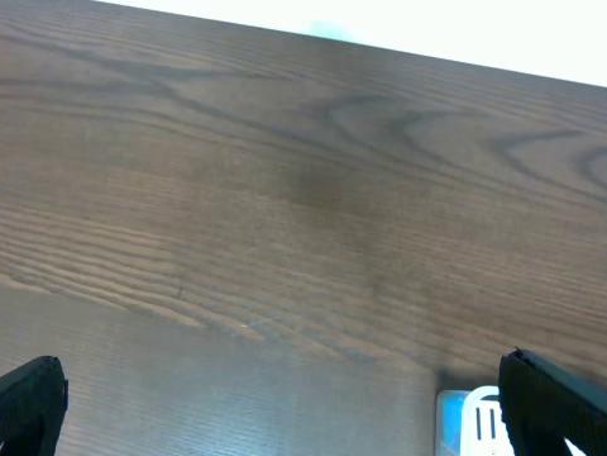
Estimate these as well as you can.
The spot at pixel (171,74) vs the spot at pixel (386,379): how much deeper into the scene is the first?
a) 3.5 in
b) 8.2 in
c) 5.3 in
a) 3.5 in
Depth estimate for the spot at pixel (417,343), please.
a) 38.9 in
b) 15.6 in
c) 24.6 in
d) 61.4 in
b) 15.6 in
Distance of the spot at pixel (5,153) from the lens?
a) 7.6 in
b) 17.4 in
c) 5.1 in
d) 11.5 in
b) 17.4 in
How far from the camera would you say the spot at pixel (572,142) is?
a) 30.7 in
b) 18.0 in
b) 18.0 in
